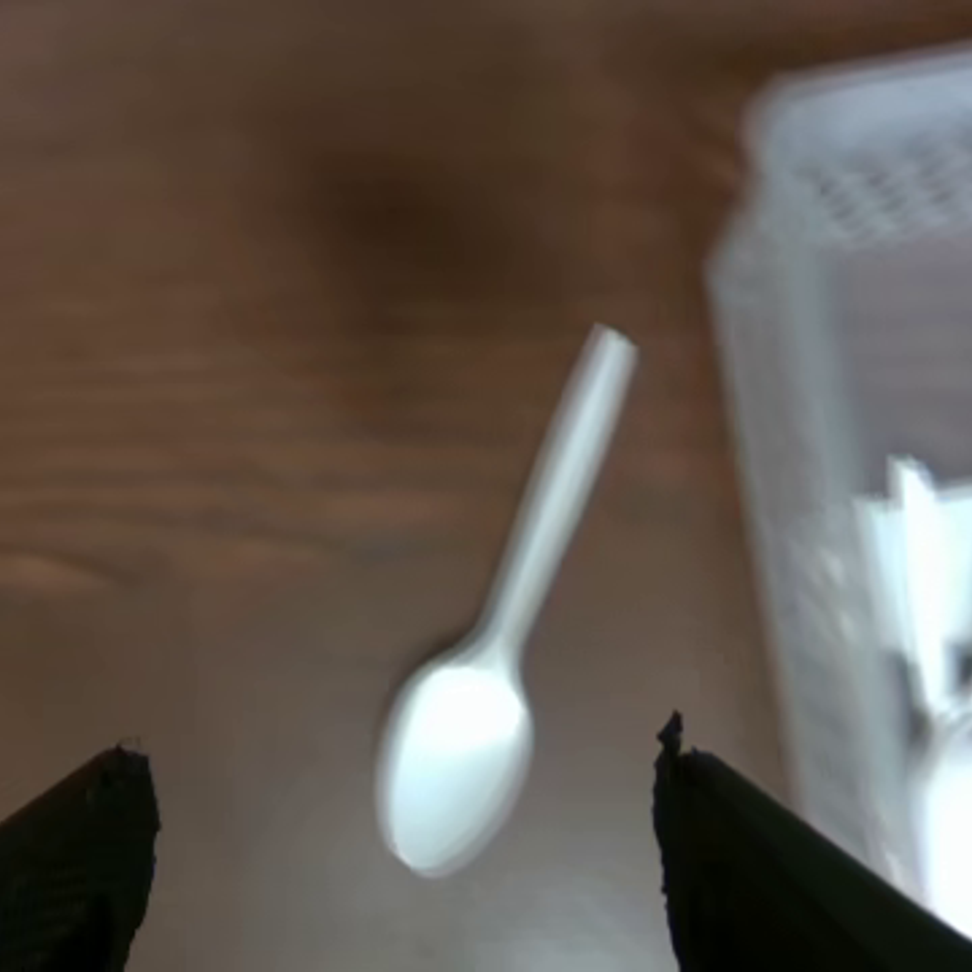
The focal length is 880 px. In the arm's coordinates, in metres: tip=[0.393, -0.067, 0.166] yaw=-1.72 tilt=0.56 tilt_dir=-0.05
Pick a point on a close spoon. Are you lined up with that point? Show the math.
Close spoon: pixel (457, 733)
Where the gripper would land: (427, 653)
Gap right in the image: about 0.010 m
Gap up in the image: about -0.024 m
Image right, in the arm's axes = (cos(yaw), sin(yaw)) = (cos(-1.72), sin(-1.72)) = (-0.149, -0.989)
Image up, in the arm's axes = (-sin(yaw), cos(yaw)) = (0.989, -0.149)
Move = gap right * image right + gap up * image up = 0.010 * (-0.149, -0.989) + (-0.024) * (0.989, -0.149) = (-0.025, -0.006) m
Target = tip + move = (0.393, -0.067) + (-0.025, -0.006) = (0.368, -0.073) m
Length of the move = sqrt((-0.025)^2 + (-0.006)^2) = 0.026 m
Lined up (within 0.02 m)? 0.026 >= 0.02, so no
